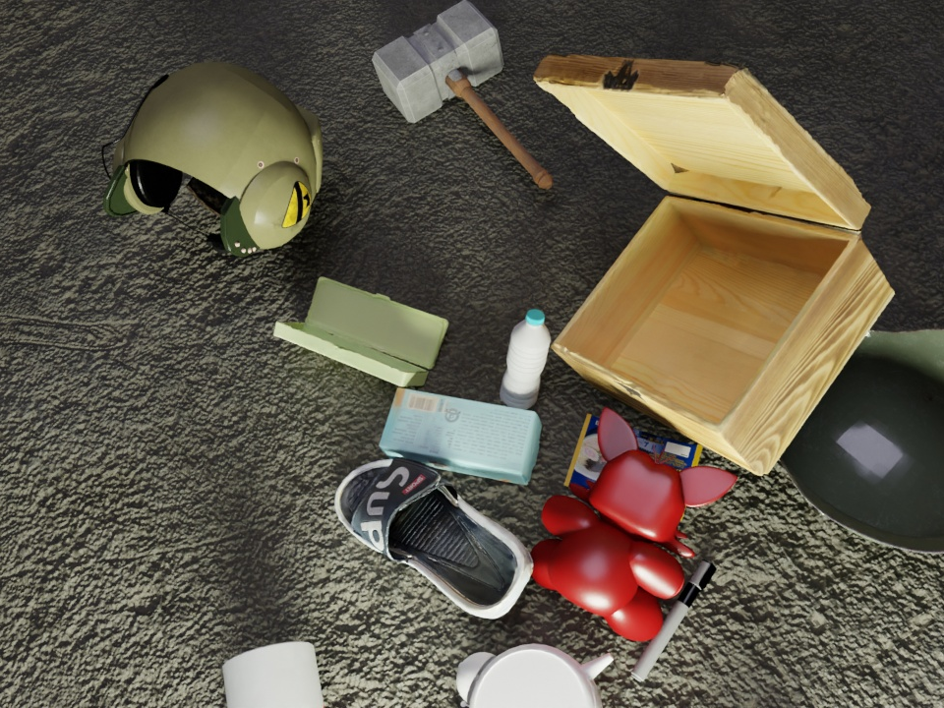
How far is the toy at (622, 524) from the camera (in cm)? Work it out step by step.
Opposite edges: (716, 467), (626, 639)
Physical size ≈ 19.8 cm
Size in the image = √((716 − 626)² + (639 − 467)²) = 194 px
Focal length ≈ 900 px
Depth = focal length × physical size / size in the image = 900 × 19.8 / 194 = 91.9 cm
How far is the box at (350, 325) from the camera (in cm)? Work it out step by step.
Opposite edges: (276, 323), (426, 379)
Physical size ≈ 19.3 cm
Size in the image = √((426 − 276)² + (379 − 323)²) = 160 px
Depth = focal length × physical size / size in the image = 900 × 19.3 / 160 = 108.6 cm
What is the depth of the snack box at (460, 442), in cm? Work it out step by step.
Opposite edges: (385, 422), (538, 451)
Physical size ≈ 17.8 cm
Size in the image = √((538 − 385)² + (451 − 422)²) = 156 px
Depth = focal length × physical size / size in the image = 900 × 17.8 / 156 = 102.7 cm
